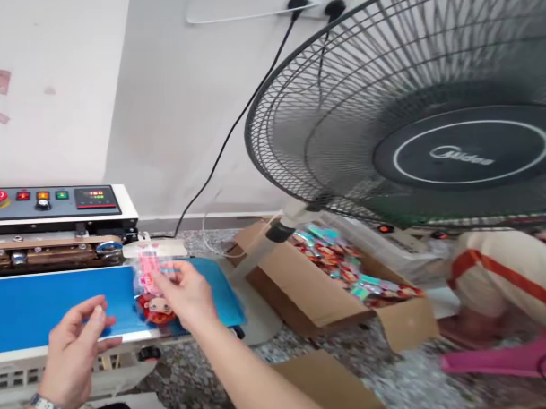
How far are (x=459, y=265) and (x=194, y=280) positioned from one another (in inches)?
39.30

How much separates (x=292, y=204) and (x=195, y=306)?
40.5 cm

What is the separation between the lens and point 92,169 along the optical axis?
1.692 ft

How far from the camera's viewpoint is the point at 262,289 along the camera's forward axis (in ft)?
3.578

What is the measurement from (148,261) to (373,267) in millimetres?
891

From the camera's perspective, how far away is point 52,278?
1.211 feet

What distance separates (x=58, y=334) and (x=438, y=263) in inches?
50.53

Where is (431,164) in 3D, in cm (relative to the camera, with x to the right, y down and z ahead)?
(15.6, -6.4, 45.4)

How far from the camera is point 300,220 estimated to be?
764mm

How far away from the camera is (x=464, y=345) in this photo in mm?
1337

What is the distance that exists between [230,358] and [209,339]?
0.029 meters

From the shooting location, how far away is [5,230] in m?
0.331

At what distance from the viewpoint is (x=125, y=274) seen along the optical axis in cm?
45.3

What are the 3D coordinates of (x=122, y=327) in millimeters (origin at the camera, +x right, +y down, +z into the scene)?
(-221, 273, 433)

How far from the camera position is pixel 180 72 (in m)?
0.643

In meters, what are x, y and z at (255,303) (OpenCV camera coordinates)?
(-0.057, 0.421, 1.043)

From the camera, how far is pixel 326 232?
1.149 metres
